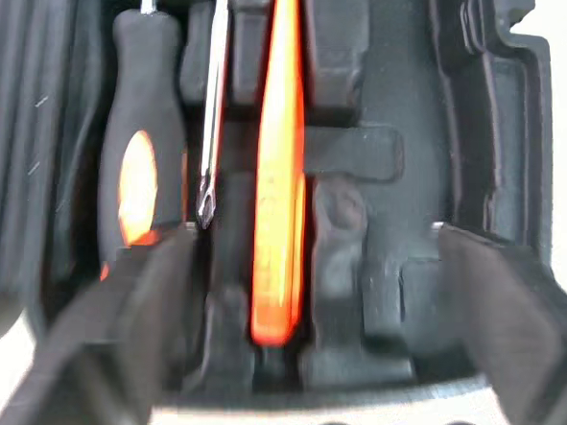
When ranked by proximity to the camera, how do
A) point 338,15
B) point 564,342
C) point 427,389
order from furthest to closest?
point 338,15 → point 427,389 → point 564,342

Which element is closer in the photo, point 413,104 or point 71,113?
point 71,113

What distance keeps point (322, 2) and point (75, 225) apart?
0.093 meters

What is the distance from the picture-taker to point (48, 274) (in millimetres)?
92

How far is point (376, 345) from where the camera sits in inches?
3.94

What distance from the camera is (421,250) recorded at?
11.7 centimetres

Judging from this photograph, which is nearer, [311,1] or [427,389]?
[427,389]

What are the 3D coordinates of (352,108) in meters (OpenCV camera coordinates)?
(0.021, -0.031, 0.115)

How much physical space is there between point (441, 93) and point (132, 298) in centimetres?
11.4

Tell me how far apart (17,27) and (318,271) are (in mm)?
102

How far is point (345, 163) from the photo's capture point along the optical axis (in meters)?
0.121

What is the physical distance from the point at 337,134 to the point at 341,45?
0.027 meters

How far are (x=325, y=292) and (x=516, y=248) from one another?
0.171 ft

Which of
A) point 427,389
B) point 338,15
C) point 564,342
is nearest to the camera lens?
point 564,342

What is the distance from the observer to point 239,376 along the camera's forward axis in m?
0.093

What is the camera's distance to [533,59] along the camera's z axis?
0.108 metres

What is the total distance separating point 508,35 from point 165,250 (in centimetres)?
11.6

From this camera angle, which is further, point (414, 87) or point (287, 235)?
point (414, 87)

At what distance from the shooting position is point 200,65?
0.359 feet

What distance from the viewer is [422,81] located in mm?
127

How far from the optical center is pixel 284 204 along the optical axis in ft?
0.329

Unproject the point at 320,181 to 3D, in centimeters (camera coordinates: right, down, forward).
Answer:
(1.0, -0.9, 10.6)

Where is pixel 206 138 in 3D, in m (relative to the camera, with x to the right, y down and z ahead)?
(-0.021, -0.021, 0.106)
